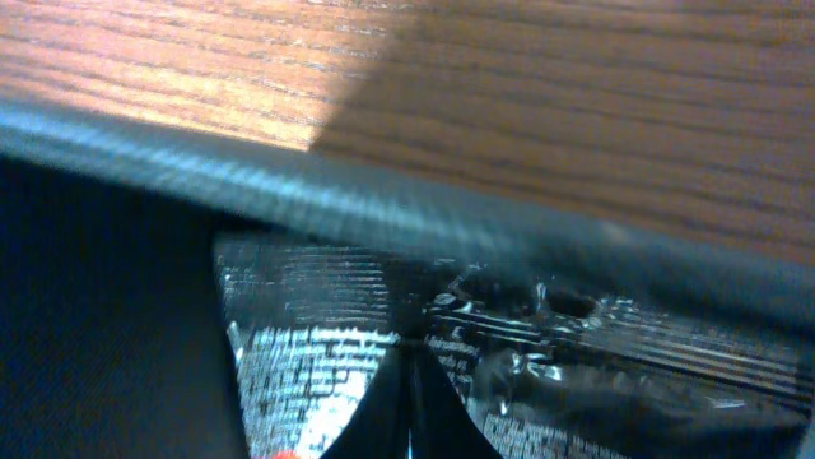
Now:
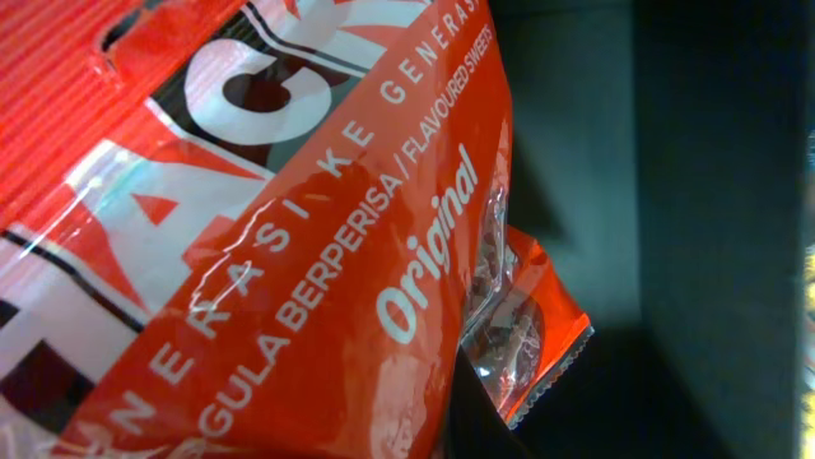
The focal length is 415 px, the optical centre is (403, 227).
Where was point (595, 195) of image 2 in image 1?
out of view
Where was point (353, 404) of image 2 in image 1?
moved
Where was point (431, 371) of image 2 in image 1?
moved
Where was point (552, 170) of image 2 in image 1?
out of view
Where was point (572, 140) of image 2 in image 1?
out of view
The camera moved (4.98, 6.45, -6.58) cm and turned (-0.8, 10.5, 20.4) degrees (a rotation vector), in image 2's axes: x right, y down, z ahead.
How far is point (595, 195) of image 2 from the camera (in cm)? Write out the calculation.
Match in image 1: out of view, so can't triangulate
Depth ≈ 18.0 cm
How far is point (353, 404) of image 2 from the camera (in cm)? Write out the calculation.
Match in image 1: it moved, so can't triangulate
Depth ≈ 6.0 cm
